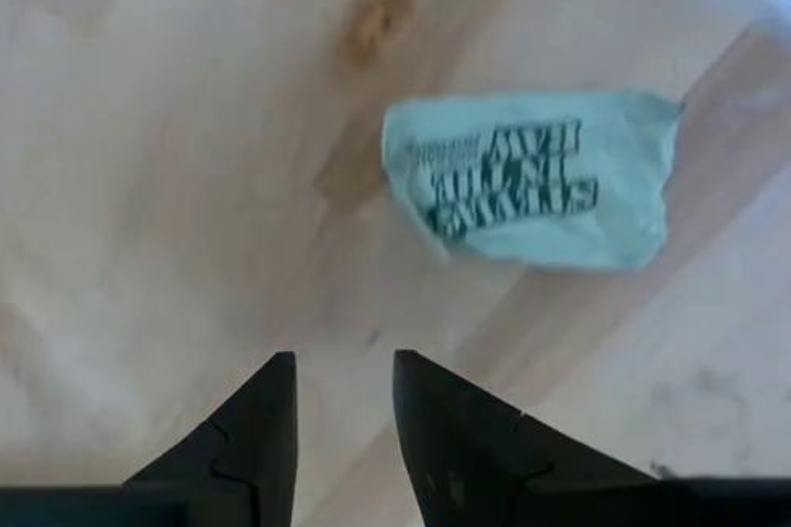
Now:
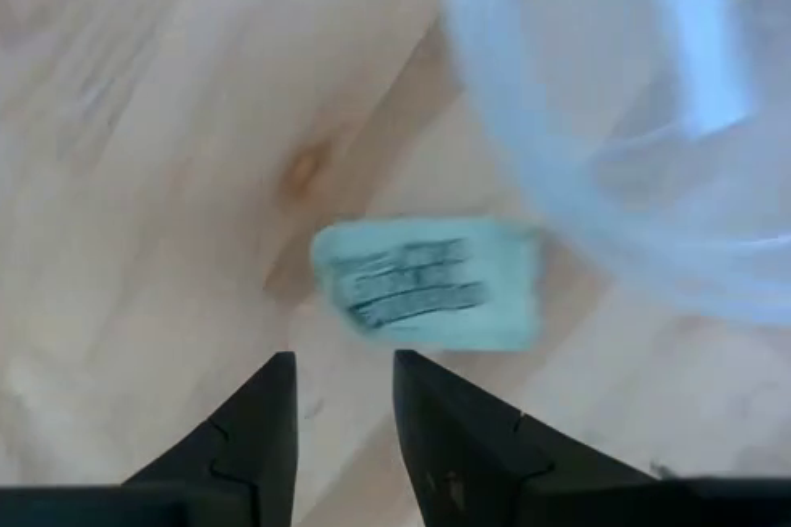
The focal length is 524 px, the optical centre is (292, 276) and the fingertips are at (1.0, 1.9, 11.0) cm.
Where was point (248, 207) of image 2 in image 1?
[297, 79]
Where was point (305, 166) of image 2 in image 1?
[373, 22]
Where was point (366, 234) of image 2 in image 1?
[451, 112]
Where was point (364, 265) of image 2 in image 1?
[445, 154]
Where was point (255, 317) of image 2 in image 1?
[300, 223]
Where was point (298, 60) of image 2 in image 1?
out of view
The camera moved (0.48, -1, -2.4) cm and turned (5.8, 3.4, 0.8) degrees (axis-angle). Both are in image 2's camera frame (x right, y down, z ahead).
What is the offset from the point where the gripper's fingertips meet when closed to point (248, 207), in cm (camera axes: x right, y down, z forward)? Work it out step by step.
Same point in image 1: (297, 79)
Lens distortion: small
With the camera's turn undone = (297, 79) rotated by (-5.8, -3.4, -0.8) degrees = (264, 137)
Disparity in y = 137 − 207 = -70 px
Pixels from centre = 137 − 276 = -139 px
Depth = (focal length × move down − pixels from centre × move ahead) / disparity = (524 × (-1) − (-139) × (-2.4)) / (-70) = (-524 − 333.6) / (-70) = -857.6 / (-70) = 12.3 cm
Right of the camera = (x − centre x) × depth / focal length = (248 − 292) × 12.3 / 524 = -1.0 cm
Down from the camera = (y − centre y) × depth / focal length = (207 − 276) × 12.3 / 524 = -1.6 cm
Offset = (right, down, depth) − fingertips = (-1.0, -1.6, 12.3) − (1.0, 1.9, 11.0) = (-2.0, -3.5, 1.3) cm
Would closing now pinch that exact spot? no
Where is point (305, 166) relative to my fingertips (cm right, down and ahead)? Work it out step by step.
Same point in image 1: (373, 22)
Lens distortion: small
With the camera's turn undone = (373, 22) rotated by (-5.8, -3.4, -0.8) degrees = (336, 85)
Disparity in y = 85 − 166 = -81 px
Pixels from centre = 85 − 276 = -191 px
Depth = (focal length × move down − pixels from centre × move ahead) / disparity = (524 × (-1) − (-191) × (-2.4)) / (-81) = (-524 − 458.4) / (-81) = -982.4 / (-81) = 12.1 cm
Right of the camera = (x − centre x) × depth / focal length = (305 − 292) × 12.1 / 524 = 0.3 cm
Down from the camera = (y − centre y) × depth / focal length = (166 − 276) × 12.1 / 524 = -2.5 cm
Offset = (right, down, depth) − fingertips = (0.3, -2.5, 12.1) − (1.0, 1.9, 11.0) = (-0.7, -4.4, 1.1) cm
Would closing now pinch that exact spot? no
